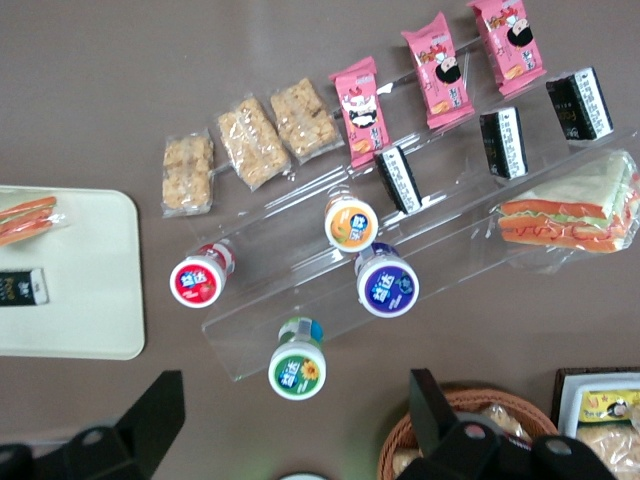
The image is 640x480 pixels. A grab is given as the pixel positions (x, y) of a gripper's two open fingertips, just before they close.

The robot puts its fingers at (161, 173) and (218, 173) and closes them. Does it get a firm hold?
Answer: Yes

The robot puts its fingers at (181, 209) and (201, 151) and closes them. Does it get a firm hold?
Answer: No

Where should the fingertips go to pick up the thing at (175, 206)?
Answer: [[160, 175], [220, 174]]

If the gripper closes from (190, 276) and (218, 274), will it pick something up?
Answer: No

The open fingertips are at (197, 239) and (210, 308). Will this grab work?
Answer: Yes

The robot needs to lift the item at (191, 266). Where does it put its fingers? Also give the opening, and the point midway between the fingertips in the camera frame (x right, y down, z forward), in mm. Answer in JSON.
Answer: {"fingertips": [[179, 252], [229, 297]], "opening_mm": 75, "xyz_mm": [-136, 39, 437]}

